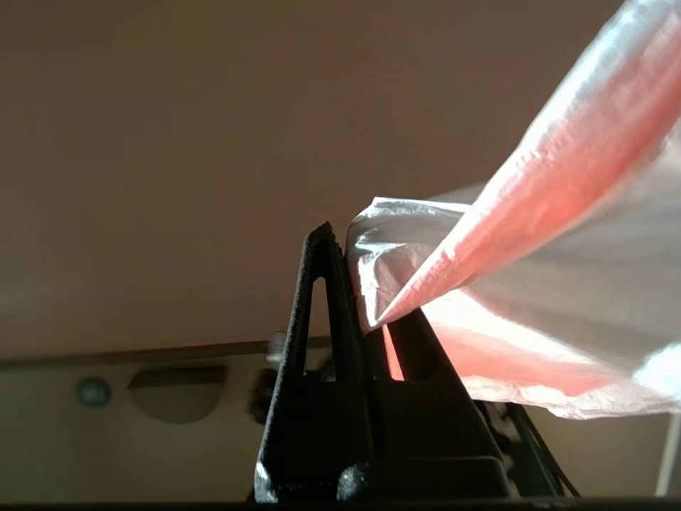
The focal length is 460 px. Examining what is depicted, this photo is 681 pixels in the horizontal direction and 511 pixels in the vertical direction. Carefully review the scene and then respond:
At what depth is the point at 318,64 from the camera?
619 mm

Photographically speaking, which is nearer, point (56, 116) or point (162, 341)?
point (56, 116)

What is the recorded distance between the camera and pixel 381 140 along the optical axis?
0.664 m

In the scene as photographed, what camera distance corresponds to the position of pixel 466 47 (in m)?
0.620

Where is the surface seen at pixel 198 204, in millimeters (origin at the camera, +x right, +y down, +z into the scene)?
(-222, -80, 697)

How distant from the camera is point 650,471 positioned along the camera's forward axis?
0.980m

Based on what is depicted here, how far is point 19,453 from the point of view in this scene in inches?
35.33

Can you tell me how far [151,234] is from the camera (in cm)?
71.7

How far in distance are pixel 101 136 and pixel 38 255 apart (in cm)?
24.1

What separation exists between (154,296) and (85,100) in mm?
329

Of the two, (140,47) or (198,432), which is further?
(198,432)

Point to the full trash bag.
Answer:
(562, 233)

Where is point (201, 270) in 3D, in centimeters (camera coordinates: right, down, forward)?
(-23.4, 2.6, 75.2)

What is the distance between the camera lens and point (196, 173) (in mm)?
676

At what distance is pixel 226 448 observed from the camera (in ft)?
3.005

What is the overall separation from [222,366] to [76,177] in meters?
0.417

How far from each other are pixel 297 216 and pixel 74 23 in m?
0.397
